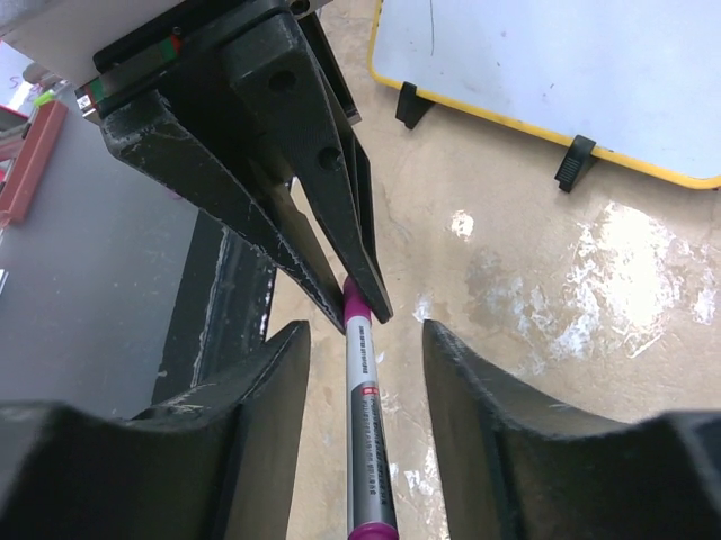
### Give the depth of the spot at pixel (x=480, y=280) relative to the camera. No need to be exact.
It's 31 centimeters away.

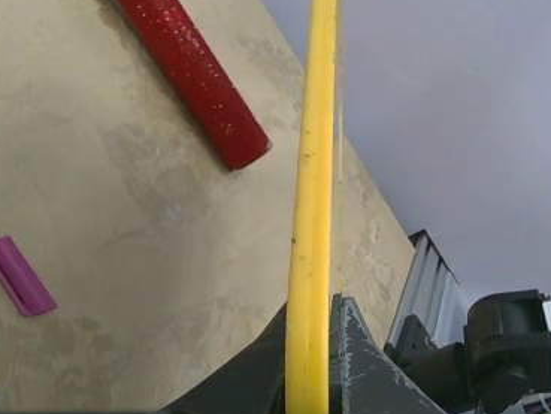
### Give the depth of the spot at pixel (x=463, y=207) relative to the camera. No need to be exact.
It's 76 centimeters away.

